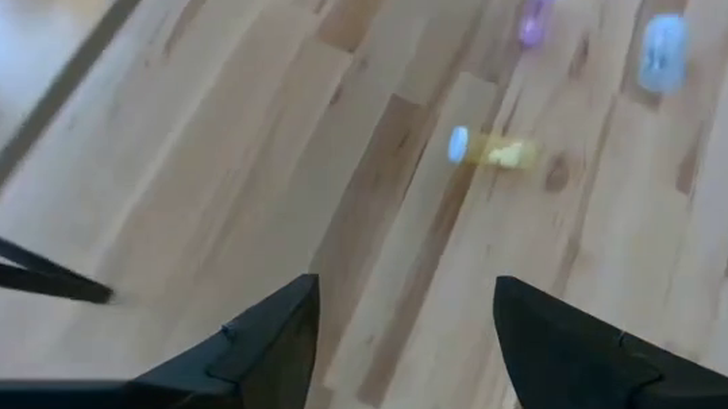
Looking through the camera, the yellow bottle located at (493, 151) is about 365 millimeters away.
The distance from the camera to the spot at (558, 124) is 375 millimeters.
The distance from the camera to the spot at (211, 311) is 316 millimeters.
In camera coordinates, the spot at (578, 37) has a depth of 402 millimeters.
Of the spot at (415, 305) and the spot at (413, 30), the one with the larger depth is the spot at (413, 30).
